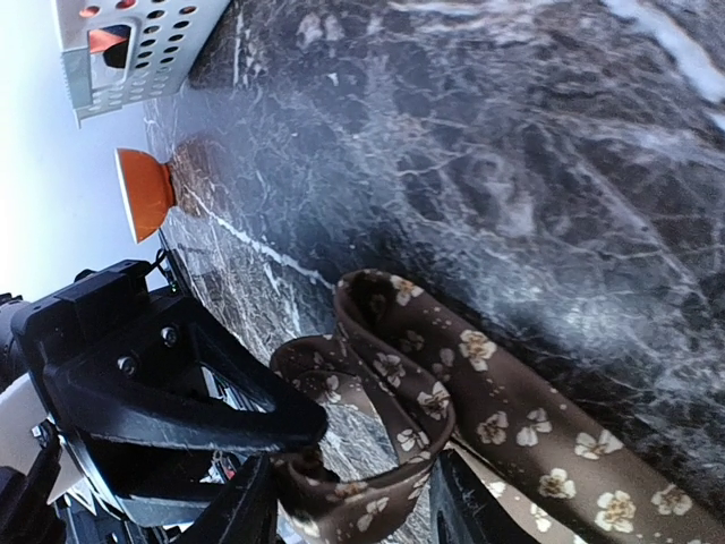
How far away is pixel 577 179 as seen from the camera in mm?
62

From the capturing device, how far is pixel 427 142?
0.090m

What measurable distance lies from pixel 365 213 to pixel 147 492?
12.4cm

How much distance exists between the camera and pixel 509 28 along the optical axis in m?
0.062

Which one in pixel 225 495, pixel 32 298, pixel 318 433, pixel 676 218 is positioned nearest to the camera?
pixel 676 218

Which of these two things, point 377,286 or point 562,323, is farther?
point 377,286

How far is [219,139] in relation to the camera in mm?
220

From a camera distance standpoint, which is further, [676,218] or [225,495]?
[225,495]

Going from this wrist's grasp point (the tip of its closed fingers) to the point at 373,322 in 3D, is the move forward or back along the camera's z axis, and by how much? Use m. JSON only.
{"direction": "forward", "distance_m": 0.025}

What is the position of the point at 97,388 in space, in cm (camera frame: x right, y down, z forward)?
(-7.4, 3.3, 9.3)

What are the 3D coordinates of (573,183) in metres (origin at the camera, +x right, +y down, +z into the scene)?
(0.041, -0.017, 0.063)

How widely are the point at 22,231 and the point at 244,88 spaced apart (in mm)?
588

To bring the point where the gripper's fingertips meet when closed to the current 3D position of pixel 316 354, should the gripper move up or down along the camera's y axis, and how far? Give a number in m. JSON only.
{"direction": "up", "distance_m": 0.024}

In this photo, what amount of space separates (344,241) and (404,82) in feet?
0.203

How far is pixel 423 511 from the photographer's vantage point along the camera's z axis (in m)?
0.148

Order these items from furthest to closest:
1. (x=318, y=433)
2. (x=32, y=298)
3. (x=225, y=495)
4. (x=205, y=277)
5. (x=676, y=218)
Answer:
(x=32, y=298)
(x=205, y=277)
(x=318, y=433)
(x=225, y=495)
(x=676, y=218)

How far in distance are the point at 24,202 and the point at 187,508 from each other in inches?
24.68

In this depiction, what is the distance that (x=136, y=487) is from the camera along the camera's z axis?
0.112 metres

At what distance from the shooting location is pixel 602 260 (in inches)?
2.46

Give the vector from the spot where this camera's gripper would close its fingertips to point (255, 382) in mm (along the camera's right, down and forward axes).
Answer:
(-31, -18, 22)

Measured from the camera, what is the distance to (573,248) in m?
0.067

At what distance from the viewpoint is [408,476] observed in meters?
0.083

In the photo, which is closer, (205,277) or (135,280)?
(135,280)

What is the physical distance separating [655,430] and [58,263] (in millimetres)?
757

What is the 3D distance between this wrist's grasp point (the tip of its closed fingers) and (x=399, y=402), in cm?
2.2

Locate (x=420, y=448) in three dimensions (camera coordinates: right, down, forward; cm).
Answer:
(1.8, 4.6, 9.4)

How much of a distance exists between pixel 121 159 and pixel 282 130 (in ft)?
1.022
